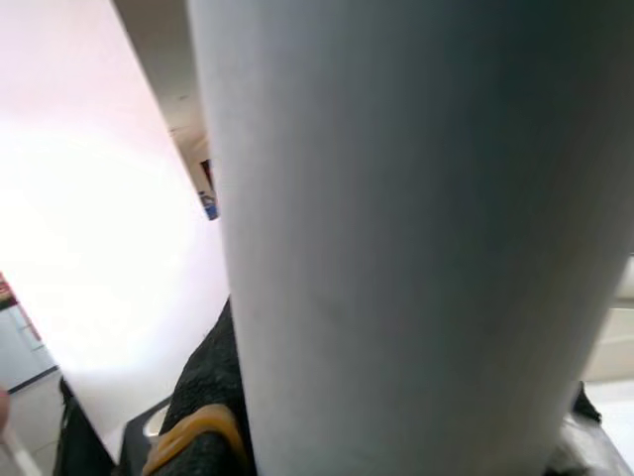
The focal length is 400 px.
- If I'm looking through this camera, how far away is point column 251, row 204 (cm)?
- about 5.6 cm
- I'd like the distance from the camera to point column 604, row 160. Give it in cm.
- about 4.6 cm
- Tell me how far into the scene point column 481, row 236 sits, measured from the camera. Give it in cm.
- about 4.6 cm
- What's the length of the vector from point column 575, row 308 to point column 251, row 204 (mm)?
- about 47 mm
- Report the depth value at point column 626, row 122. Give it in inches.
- about 1.8 in
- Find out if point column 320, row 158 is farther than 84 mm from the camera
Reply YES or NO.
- NO
